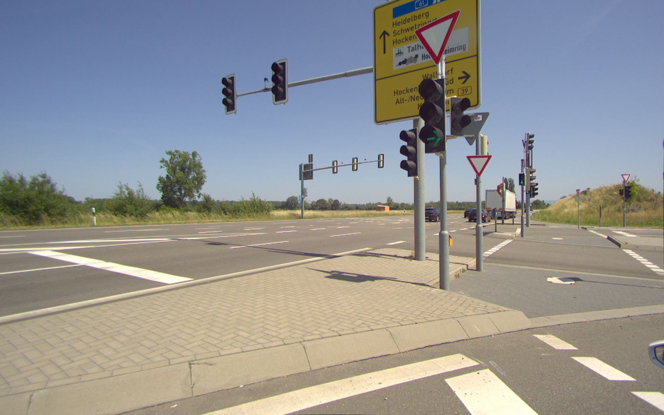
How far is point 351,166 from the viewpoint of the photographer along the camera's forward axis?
35.8 m

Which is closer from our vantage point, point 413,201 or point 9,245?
point 413,201

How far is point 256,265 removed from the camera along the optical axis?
25.7ft

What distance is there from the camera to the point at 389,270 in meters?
6.74

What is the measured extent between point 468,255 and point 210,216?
2481cm

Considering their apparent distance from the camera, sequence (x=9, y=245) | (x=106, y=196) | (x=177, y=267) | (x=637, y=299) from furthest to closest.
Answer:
1. (x=106, y=196)
2. (x=9, y=245)
3. (x=177, y=267)
4. (x=637, y=299)

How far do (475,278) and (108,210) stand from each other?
26.2 metres

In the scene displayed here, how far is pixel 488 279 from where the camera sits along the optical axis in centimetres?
727

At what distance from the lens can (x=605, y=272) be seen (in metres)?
7.95

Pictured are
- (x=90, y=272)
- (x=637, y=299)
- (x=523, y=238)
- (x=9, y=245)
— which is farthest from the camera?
(x=523, y=238)

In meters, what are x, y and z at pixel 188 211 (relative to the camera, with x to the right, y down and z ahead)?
(-12.32, 0.11, 28.76)

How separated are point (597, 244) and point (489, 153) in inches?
351

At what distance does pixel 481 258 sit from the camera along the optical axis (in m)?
9.91

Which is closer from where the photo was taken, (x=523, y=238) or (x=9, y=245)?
(x=9, y=245)

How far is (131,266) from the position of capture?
748 centimetres

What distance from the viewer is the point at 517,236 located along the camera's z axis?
16.7 metres

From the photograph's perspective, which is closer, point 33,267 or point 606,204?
point 33,267

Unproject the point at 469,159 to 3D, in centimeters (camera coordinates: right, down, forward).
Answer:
(326, -119, 825)

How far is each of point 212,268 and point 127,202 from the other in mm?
22485

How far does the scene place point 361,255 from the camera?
8.52 metres

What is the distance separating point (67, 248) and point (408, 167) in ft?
33.1

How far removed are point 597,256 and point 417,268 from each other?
7.46 meters

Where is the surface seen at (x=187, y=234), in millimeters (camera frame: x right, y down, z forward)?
(-6369, 1031, 14754)
